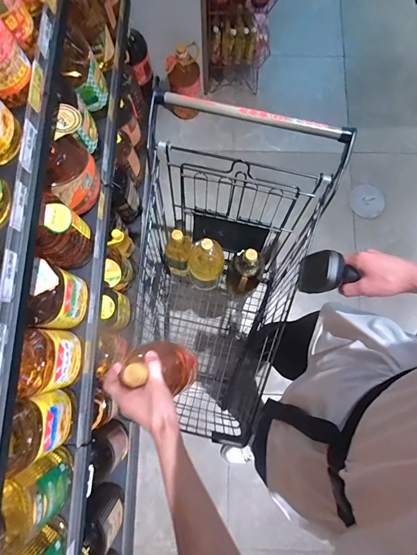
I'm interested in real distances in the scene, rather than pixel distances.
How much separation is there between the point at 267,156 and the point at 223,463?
144.4cm

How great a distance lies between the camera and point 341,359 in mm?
509

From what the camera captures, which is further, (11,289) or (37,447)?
(37,447)

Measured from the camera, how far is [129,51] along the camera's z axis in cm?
122.5

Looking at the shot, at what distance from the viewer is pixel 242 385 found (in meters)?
0.997

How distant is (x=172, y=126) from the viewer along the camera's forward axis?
5.019ft

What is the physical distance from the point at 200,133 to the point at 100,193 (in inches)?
30.45

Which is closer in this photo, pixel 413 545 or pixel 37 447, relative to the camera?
pixel 413 545

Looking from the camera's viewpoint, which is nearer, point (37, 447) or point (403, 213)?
point (37, 447)

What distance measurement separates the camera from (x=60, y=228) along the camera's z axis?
0.771 m

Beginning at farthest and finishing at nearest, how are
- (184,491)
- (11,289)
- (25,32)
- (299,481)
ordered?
(25,32)
(11,289)
(299,481)
(184,491)

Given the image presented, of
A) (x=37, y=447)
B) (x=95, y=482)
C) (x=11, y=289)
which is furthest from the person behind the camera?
(x=95, y=482)

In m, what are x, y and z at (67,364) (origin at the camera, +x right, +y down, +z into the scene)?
(-0.358, 0.222, 0.806)

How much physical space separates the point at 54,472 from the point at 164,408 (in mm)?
497

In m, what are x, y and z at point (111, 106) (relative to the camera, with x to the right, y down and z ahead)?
(-0.323, -0.573, 1.055)

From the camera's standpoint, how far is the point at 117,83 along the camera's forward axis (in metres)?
1.126

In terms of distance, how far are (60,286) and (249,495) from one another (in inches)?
44.42

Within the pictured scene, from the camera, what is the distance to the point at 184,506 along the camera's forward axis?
40.1 centimetres

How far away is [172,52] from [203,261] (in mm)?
997

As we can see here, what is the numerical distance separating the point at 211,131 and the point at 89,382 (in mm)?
1253

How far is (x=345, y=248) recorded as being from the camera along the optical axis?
5.052ft

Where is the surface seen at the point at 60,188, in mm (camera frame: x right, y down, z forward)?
(-393, -235, 838)

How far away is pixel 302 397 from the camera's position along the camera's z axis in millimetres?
519
